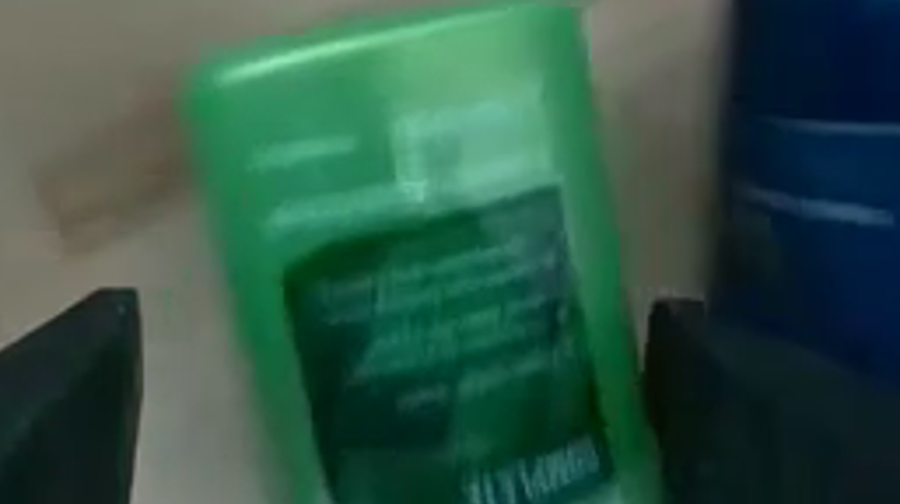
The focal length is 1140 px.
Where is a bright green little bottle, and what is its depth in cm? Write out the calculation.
Location: (432, 257)
Edges: (266, 434), (639, 371)
Size in pixels = √((639 − 266)² + (434 − 371)²) = 378 px
Actual size ≈ 3.5 cm
Distance = focal length × actual size ÷ size in pixels = 1140 × 3.5 ÷ 378 = 10.6 cm
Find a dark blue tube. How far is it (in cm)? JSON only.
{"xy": [880, 134], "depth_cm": 9.7}
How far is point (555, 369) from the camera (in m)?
0.102
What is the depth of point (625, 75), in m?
0.128
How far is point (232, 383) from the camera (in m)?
0.125
